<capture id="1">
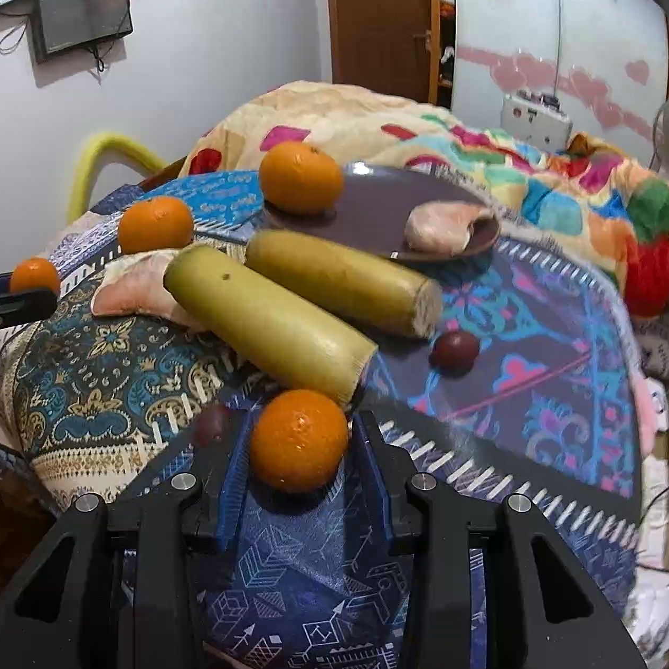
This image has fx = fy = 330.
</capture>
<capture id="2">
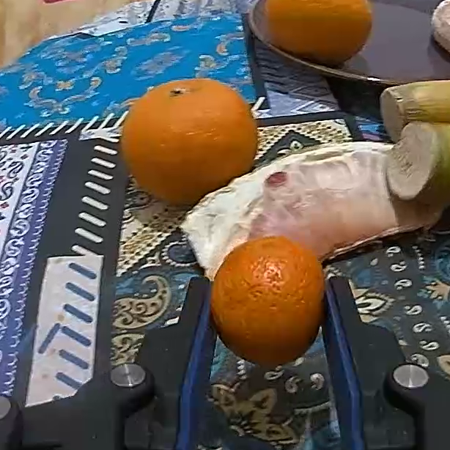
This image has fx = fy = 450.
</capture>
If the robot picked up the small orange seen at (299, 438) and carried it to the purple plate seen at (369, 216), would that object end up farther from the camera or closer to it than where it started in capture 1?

Farther.

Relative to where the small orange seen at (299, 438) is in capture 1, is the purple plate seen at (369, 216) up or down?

Up.

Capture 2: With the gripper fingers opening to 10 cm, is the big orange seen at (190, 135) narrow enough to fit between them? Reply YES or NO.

YES.

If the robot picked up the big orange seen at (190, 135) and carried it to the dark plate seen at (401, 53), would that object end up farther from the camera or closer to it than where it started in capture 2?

Farther.

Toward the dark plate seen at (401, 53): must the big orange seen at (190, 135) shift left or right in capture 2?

Right.

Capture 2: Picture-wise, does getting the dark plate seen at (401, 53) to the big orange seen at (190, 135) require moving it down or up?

Down.

